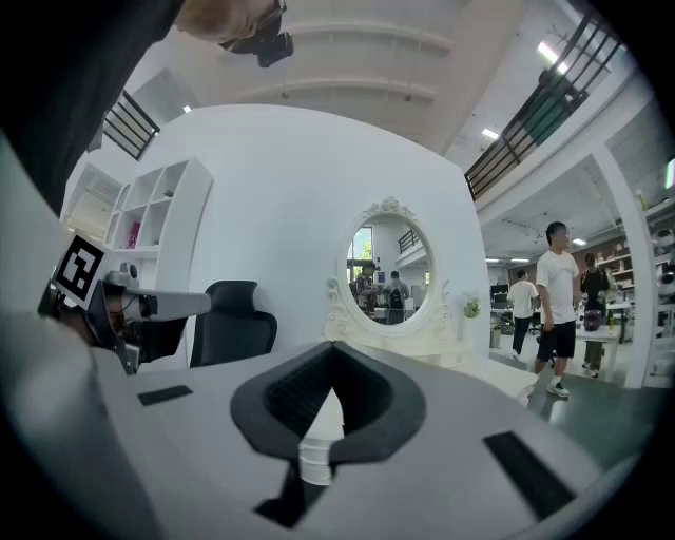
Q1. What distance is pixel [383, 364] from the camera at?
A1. around 7.5 cm

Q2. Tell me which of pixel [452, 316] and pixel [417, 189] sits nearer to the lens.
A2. pixel [452, 316]

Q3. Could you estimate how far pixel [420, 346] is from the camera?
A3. around 68.6 cm

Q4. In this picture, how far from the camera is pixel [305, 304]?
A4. around 75.8 cm

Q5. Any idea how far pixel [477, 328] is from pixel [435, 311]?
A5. around 27.1 cm

